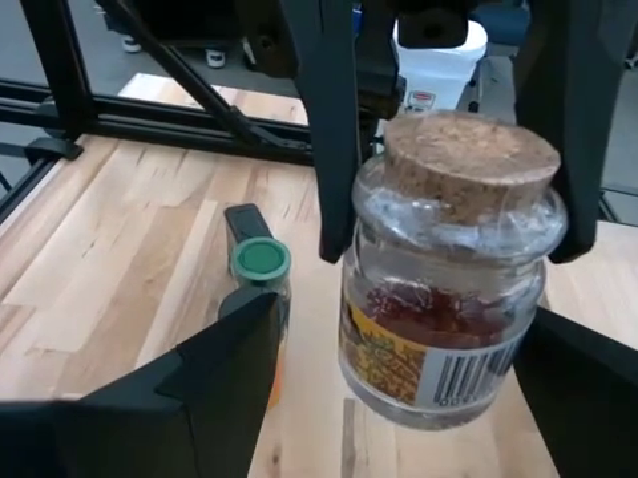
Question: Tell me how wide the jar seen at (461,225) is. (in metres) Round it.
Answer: 0.04 metres.

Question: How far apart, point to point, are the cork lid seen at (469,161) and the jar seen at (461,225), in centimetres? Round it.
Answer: 1 centimetre.

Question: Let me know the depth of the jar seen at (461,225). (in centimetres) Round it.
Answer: 7 centimetres.

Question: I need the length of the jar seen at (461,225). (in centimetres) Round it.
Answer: 7 centimetres.

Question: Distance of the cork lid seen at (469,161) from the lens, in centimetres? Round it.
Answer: 7 centimetres.

